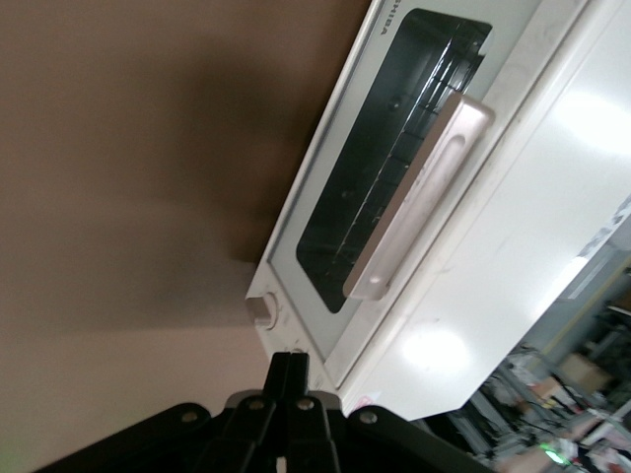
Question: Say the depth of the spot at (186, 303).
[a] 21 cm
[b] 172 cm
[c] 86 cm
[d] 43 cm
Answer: d

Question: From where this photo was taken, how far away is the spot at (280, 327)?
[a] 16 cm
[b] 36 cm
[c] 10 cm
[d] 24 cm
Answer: b

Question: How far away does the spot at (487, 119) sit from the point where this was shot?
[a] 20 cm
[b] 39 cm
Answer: a

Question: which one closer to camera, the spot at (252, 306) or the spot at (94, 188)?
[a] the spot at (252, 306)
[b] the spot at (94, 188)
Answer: b

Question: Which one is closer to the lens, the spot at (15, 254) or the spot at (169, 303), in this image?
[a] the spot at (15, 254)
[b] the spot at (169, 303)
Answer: a

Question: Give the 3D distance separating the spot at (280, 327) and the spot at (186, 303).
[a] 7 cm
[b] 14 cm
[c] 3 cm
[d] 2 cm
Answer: b

